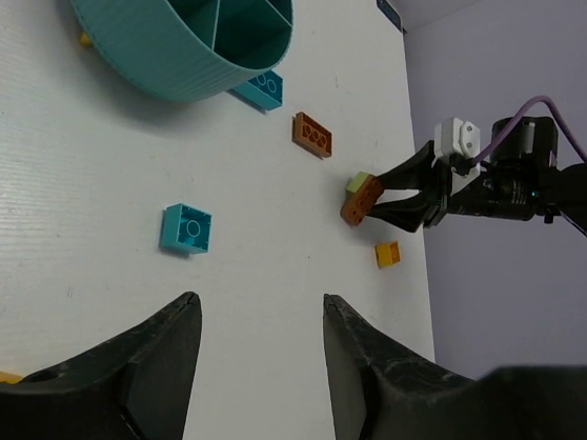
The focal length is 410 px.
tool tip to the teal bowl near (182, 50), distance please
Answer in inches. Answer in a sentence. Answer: The separation between the fingertips and the teal bowl measures 7.2 inches.
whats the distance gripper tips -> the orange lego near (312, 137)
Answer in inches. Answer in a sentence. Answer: Measured at the fingertips, my distance to the orange lego near (312, 137) is 14.8 inches.
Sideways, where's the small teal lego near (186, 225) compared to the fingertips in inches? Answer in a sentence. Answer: Taken left-right from the claw, the small teal lego near (186, 225) is located 2.5 inches to the left.
